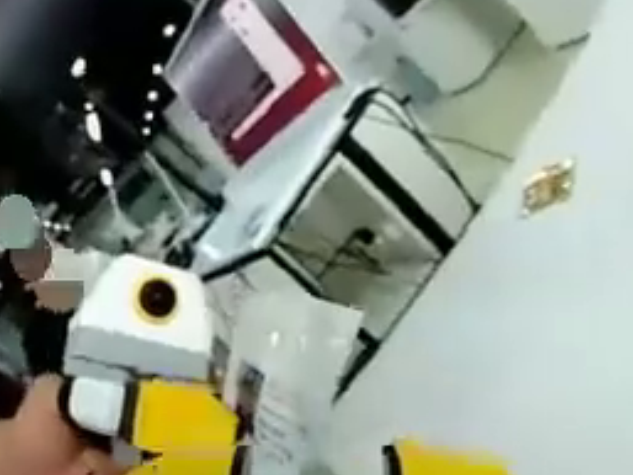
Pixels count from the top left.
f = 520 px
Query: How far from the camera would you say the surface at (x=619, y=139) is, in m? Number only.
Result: 0.446
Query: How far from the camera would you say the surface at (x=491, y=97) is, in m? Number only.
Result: 3.061
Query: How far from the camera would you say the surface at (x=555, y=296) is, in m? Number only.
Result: 0.375
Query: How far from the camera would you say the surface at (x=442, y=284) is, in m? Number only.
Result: 0.528
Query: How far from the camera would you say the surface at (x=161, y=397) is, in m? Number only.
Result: 0.183
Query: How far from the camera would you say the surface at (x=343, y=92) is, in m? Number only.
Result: 0.604
